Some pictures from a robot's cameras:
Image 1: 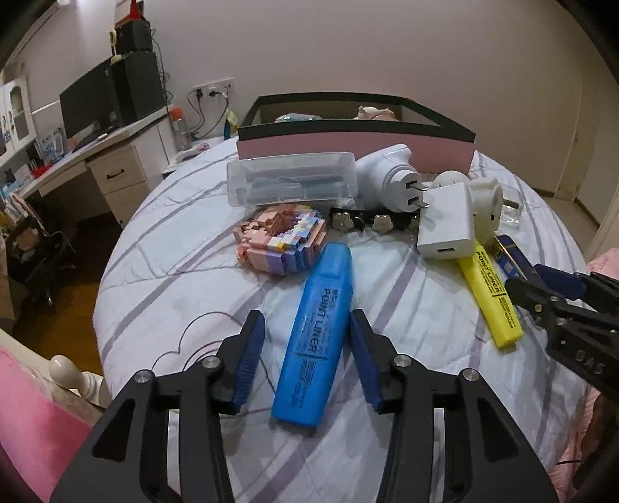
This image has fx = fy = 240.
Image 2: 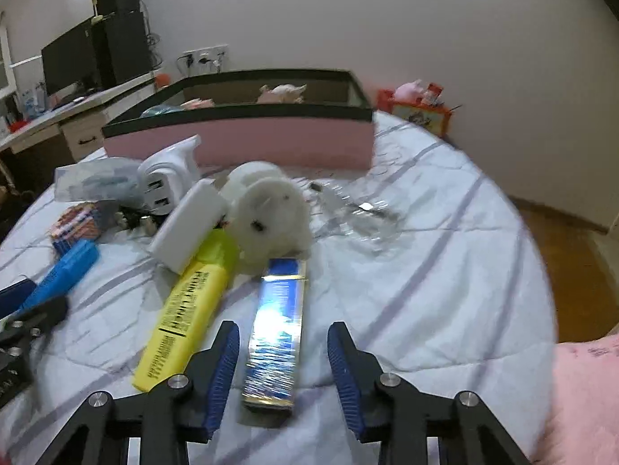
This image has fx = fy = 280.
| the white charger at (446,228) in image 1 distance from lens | 13 centimeters |
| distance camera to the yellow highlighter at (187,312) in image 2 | 13 centimeters |
